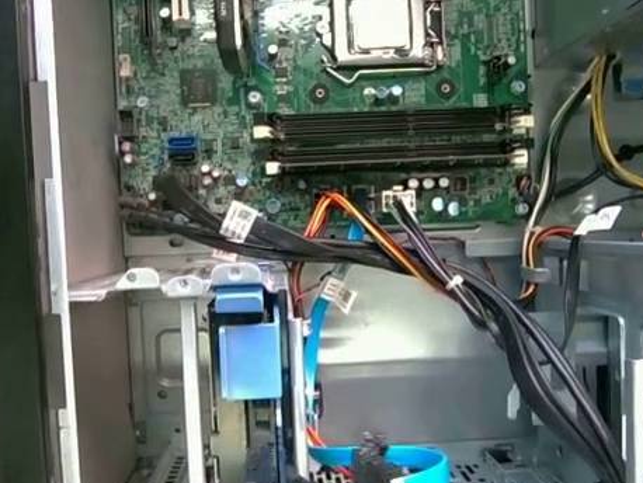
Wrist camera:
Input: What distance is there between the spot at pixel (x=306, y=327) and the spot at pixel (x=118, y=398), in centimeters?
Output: 12.0 centimeters
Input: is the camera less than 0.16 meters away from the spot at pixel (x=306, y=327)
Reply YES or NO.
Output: NO
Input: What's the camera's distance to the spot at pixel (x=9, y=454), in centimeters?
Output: 16.8 centimeters
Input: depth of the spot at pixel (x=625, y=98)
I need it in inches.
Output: 14.1 inches
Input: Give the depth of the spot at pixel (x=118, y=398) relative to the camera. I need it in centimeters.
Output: 30.4 centimeters
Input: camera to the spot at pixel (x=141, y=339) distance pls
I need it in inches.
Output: 13.3 inches
